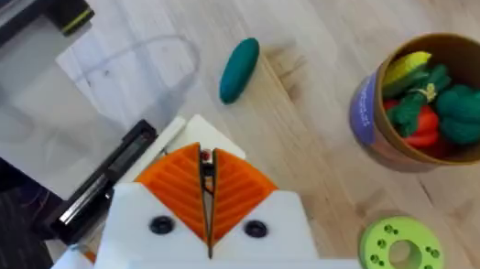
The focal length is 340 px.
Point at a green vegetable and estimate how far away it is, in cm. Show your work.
Position in the image: (238, 69)
Endpoints: (224, 104), (252, 37)
Span in pixels = sqrt((252 - 224)**2 + (104 - 37)**2) = 73 px
True span ~ 9.2 cm
Distance = focal length * true span / span in pixels = 340 * 9.2 / 73 = 42.8 cm
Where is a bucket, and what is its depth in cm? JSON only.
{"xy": [420, 102], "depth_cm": 35.2}
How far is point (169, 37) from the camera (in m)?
0.454
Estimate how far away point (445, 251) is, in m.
0.401
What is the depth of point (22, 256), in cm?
119.6
